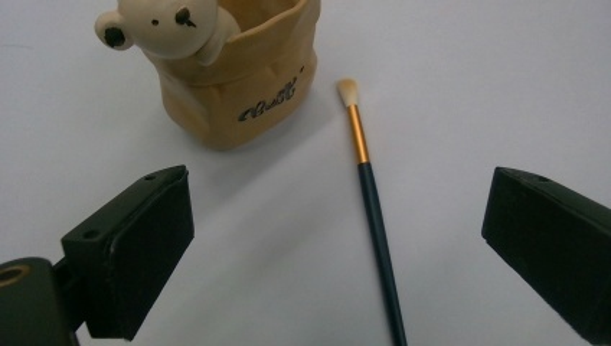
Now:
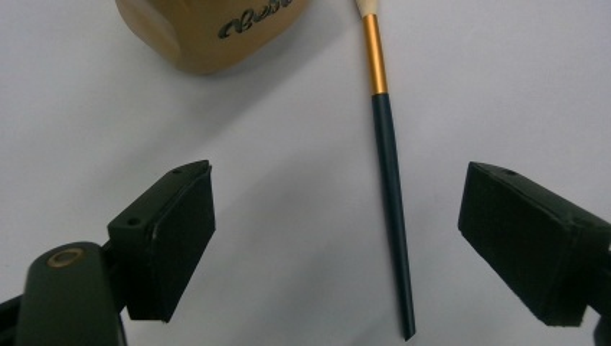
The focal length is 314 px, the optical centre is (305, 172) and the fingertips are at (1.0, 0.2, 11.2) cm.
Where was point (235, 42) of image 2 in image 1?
[250, 124]
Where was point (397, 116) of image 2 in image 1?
[379, 180]
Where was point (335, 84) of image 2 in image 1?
[327, 156]
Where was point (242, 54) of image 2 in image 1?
[254, 134]
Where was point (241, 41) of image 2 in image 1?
[254, 123]
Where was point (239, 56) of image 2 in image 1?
[252, 136]
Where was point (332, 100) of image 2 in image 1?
[325, 169]
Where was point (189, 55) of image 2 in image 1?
[215, 133]
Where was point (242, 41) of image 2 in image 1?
[255, 123]
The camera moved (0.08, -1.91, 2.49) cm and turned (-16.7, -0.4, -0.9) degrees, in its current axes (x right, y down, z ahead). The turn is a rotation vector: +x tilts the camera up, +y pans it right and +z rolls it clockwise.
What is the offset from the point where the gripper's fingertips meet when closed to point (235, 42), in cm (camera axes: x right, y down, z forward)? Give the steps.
In image 1: (250, 124)
Lens distortion: small
Without the rotation = (250, 124) rotated by (16.7, 0.4, 0.9) degrees = (249, 22)
Disparity in y = 22 - 42 = -20 px
Pixels from centre = 22 - 172 = -150 px
Depth = (focal length · move down - pixels from centre · move ahead) / disparity = (314 · (-1.91) - (-150) · 2.49) / (-20) = (-599.74 - (-373.5)) / (-20) = -226.24 / (-20) = 11.3 cm
Right of the camera = (x - centre x) · depth / focal length = (235 - 305) · 11.3 / 314 = -2.5 cm
Down from the camera = (y - centre y) · depth / focal length = (42 - 172) · 11.3 / 314 = -4.7 cm
Offset = (right, down, depth) - fingertips = (-2.5, -4.7, 11.3) - (1.0, 0.2, 11.2) = (-3.5, -4.9, 0.1) cm
If I closed now, would that point be between the fingertips? no
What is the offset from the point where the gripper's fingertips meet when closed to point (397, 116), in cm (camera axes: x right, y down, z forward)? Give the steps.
In image 1: (379, 180)
Lens distortion: small
Without the rotation = (379, 180) rotated by (16.7, 0.4, 0.9) degrees = (385, 88)
Disparity in y = 88 - 116 = -28 px
Pixels from centre = 88 - 172 = -84 px
Depth = (focal length · move down - pixels from centre · move ahead) / disparity = (314 · (-1.91) - (-84) · 2.49) / (-28) = (-599.74 - (-209.16)) / (-28) = -390.58 / (-28) = 13.9 cm
Right of the camera = (x - centre x) · depth / focal length = (397 - 305) · 13.9 / 314 = 4.1 cm
Down from the camera = (y - centre y) · depth / focal length = (116 - 172) · 13.9 / 314 = -2.5 cm
Offset = (right, down, depth) - fingertips = (4.1, -2.5, 13.9) - (1.0, 0.2, 11.2) = (3.1, -2.7, 2.7) cm
If I closed now, would that point be between the fingertips? no
